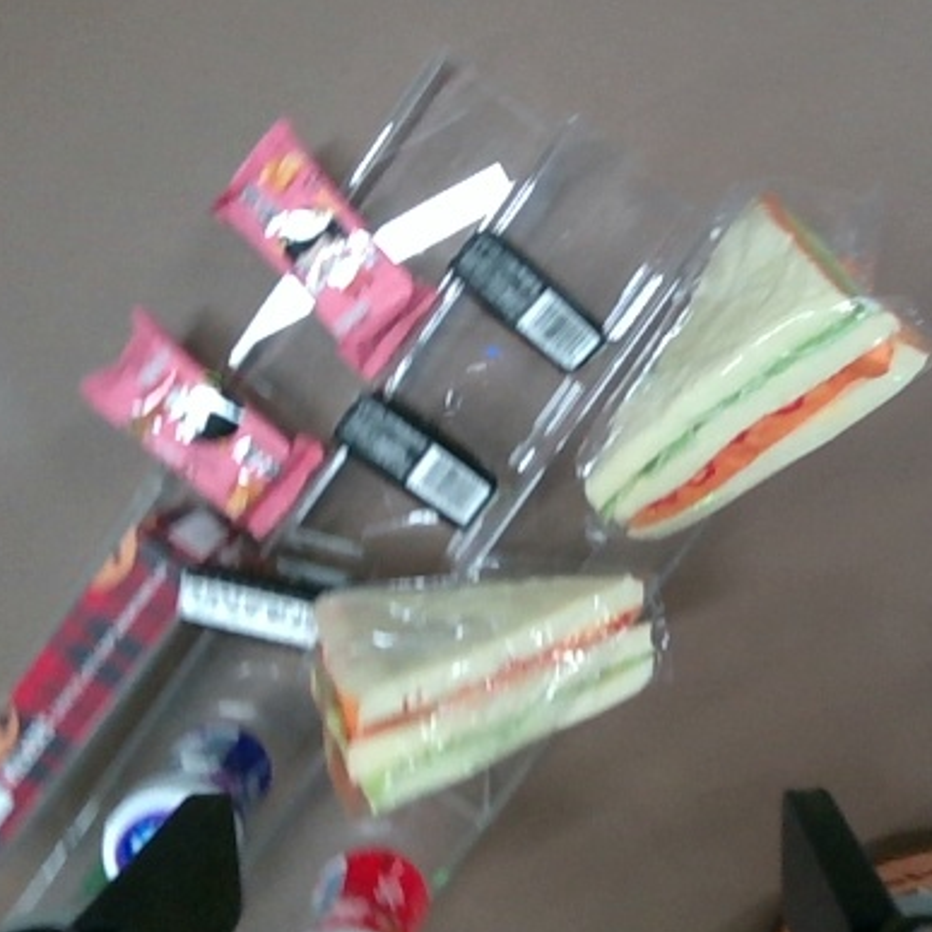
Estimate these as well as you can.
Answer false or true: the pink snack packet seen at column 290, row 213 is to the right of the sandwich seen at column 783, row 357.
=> false
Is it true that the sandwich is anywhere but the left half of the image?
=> yes
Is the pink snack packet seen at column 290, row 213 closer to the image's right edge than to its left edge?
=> no
